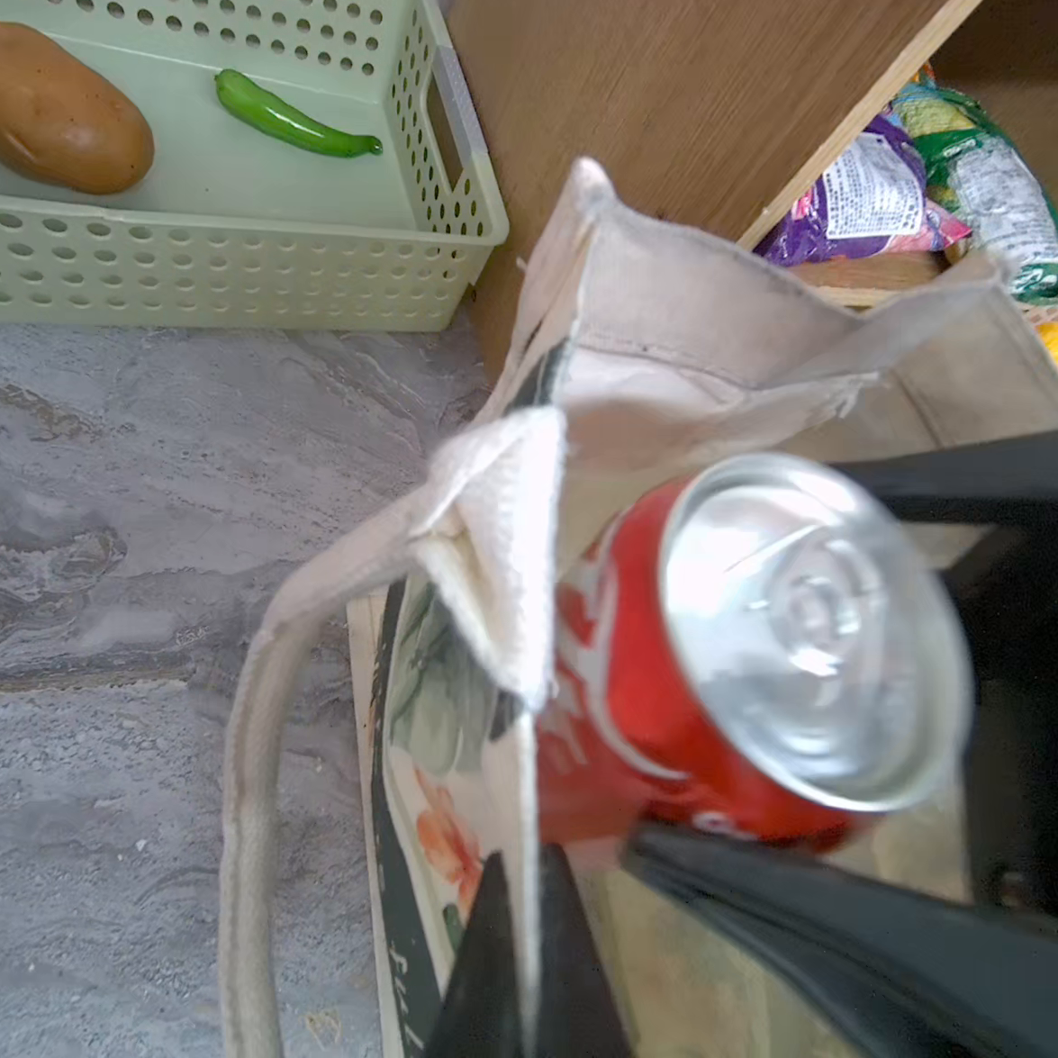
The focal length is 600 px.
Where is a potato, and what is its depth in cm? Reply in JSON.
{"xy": [22, 99], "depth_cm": 28.1}
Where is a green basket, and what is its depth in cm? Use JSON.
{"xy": [262, 234], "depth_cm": 27.8}
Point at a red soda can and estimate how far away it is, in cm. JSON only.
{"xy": [760, 707], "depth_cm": 8.4}
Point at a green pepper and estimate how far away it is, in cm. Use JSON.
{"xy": [256, 106], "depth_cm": 37.0}
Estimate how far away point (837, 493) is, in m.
0.099
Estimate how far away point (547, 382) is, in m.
0.086
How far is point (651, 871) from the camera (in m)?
0.094
